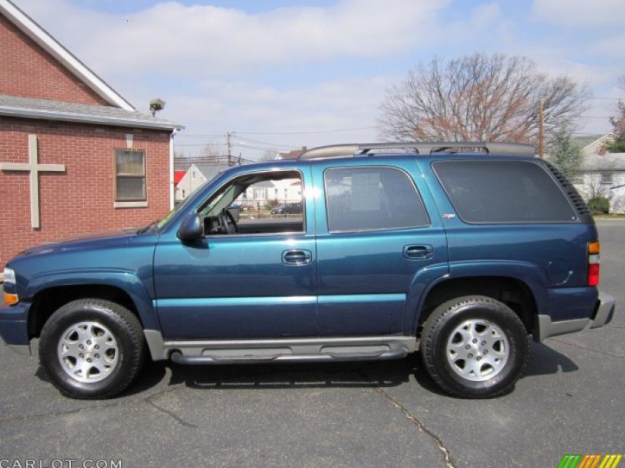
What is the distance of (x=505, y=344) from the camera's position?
11.5ft

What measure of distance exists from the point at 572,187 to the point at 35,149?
9.81 metres

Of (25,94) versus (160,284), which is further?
(25,94)

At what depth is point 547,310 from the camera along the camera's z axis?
353 cm

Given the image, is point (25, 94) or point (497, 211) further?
point (25, 94)

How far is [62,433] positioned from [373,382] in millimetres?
2366

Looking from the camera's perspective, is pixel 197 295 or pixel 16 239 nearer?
pixel 197 295

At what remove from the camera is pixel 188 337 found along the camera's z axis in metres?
3.47

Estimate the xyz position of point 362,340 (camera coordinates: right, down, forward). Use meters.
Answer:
(0.39, 0.83, 3.49)

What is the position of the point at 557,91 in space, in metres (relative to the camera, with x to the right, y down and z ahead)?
(19.94, -11.67, 37.38)

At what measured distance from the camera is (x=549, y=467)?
266 cm

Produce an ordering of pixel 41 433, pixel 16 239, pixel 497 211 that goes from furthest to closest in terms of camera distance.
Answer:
pixel 16 239 → pixel 497 211 → pixel 41 433

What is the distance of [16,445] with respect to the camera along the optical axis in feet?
9.39

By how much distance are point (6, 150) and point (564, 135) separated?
3897cm

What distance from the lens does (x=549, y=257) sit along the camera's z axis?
11.5 ft

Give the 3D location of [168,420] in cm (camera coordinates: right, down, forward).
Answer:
(-103, 133, 318)

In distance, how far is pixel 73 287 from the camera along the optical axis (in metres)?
3.57

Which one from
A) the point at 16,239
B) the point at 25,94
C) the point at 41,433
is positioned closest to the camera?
the point at 41,433

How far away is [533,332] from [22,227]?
9.77 metres

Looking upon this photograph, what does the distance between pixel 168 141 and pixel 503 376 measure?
1028 cm

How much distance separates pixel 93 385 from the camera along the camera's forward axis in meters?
3.45

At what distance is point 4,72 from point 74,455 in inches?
454

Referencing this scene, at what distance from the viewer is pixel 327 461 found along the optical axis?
8.88 feet
